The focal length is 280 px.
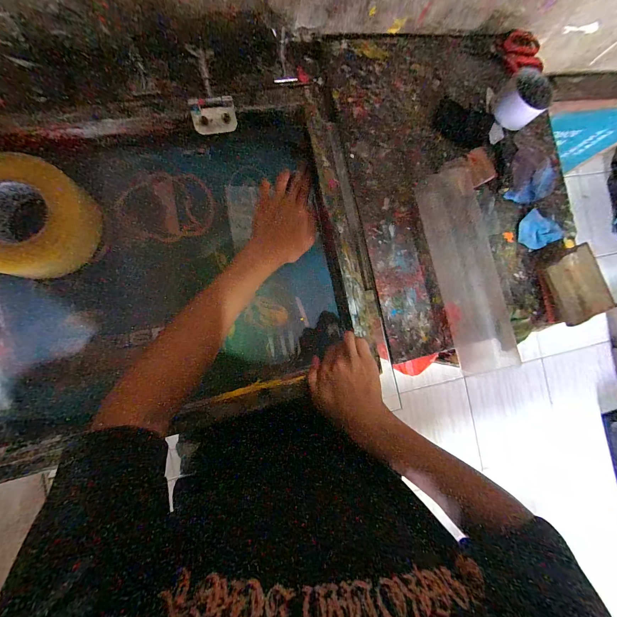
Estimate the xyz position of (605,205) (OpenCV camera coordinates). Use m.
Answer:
(1.406, -0.491, 1.335)

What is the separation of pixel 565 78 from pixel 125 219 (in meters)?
1.022

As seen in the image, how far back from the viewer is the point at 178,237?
0.425 meters

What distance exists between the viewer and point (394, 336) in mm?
473

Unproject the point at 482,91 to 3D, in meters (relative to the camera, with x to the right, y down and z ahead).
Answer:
(0.321, -0.400, 0.519)

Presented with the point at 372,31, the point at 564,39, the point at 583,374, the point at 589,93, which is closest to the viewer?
the point at 372,31

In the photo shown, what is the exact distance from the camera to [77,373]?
38.9cm

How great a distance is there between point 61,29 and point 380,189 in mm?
480

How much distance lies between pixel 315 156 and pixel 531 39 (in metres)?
0.518

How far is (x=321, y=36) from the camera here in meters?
0.468

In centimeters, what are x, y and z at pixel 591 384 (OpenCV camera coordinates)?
(120.7, 32.3, 119.9)

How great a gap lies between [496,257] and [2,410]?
2.598 ft

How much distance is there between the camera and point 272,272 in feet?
1.461

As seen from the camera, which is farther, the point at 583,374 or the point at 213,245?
the point at 583,374

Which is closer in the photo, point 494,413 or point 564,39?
point 564,39

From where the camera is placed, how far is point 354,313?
1.387 feet

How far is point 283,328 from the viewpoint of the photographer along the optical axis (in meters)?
0.443

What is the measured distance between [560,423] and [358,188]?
1458mm

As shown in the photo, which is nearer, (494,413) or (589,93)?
(589,93)

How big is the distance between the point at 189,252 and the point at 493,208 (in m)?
0.534

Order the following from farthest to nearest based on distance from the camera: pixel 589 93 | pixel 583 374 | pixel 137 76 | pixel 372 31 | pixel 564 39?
pixel 583 374 > pixel 589 93 > pixel 564 39 > pixel 372 31 > pixel 137 76

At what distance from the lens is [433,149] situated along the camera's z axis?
0.502m

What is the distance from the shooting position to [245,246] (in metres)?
0.442
